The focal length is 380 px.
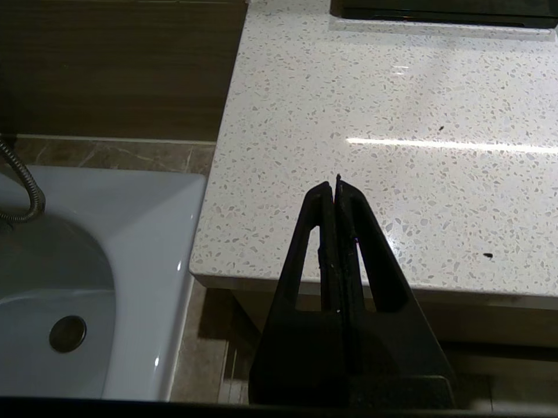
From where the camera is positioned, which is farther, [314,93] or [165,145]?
[165,145]

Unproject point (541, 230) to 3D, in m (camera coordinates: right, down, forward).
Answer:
(0.198, 0.016, 0.269)

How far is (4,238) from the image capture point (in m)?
0.66

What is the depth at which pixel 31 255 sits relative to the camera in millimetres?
658

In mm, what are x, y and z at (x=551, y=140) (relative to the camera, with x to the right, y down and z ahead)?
(234, -59, 306)

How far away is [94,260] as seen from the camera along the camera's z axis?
2.021 ft

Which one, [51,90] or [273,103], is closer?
[273,103]

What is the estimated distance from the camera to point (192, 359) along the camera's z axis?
0.49 m

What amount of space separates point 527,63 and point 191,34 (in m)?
0.38

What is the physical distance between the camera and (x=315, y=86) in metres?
0.35

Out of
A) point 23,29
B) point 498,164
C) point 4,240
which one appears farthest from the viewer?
point 4,240

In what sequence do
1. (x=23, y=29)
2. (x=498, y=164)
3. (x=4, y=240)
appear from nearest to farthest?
(x=498, y=164) < (x=23, y=29) < (x=4, y=240)

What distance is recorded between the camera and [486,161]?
302mm

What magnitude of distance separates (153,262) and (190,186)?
0.427 ft

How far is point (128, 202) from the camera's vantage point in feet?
1.93

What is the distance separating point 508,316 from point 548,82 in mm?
222

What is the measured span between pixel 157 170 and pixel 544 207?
0.56 meters

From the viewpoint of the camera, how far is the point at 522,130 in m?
0.31

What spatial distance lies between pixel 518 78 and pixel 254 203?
0.902 ft

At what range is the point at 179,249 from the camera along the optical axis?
53.7 cm

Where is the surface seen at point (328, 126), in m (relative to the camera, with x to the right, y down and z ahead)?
(0.044, -0.072, 0.328)

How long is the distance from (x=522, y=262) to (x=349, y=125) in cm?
17.5
